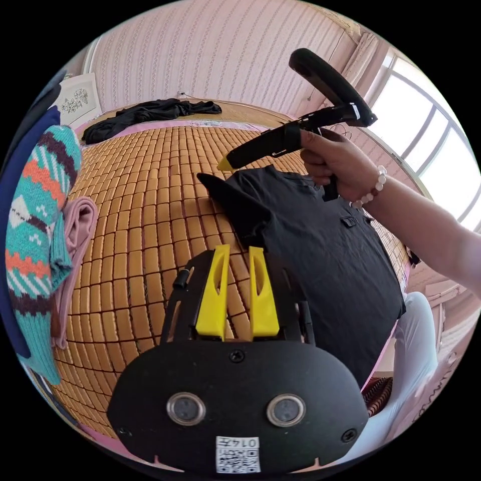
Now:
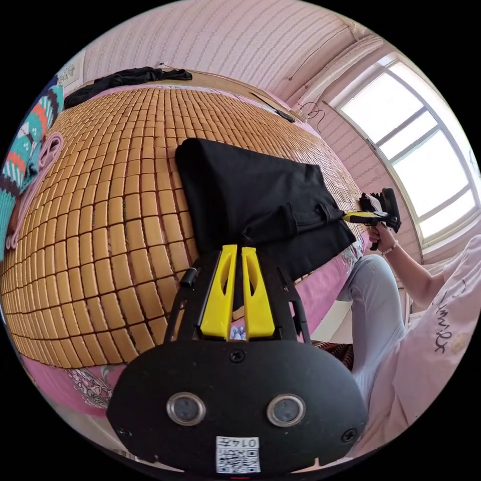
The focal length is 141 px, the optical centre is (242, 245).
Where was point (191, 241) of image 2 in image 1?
hidden
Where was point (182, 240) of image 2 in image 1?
hidden
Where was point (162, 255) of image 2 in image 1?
hidden
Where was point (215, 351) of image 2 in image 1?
on the gripper
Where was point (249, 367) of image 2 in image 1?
on the gripper
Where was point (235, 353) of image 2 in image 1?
on the gripper
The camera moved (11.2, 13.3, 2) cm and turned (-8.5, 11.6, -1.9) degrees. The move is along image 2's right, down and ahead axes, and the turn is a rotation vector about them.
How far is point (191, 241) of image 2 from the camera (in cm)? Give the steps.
Match in image 1: hidden, so can't triangulate
Depth ≈ 18.2 cm
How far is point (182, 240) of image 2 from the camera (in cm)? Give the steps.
Match in image 1: hidden, so can't triangulate
Depth ≈ 17.6 cm
